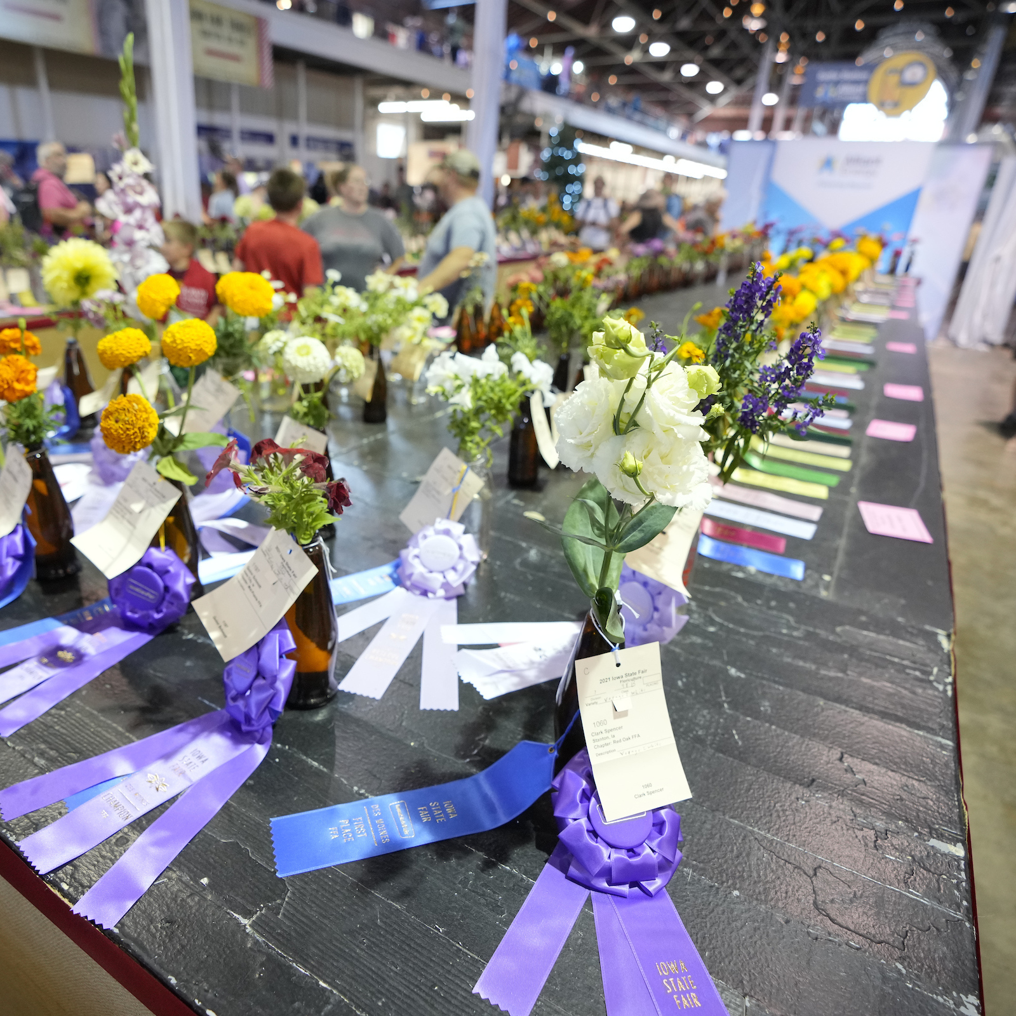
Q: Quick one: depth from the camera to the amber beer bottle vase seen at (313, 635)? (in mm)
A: 764
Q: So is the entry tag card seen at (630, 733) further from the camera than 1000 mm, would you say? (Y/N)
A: N
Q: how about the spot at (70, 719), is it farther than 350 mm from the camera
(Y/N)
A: Y
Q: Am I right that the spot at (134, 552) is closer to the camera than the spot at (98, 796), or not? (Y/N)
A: N
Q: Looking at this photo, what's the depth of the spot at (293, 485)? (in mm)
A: 684
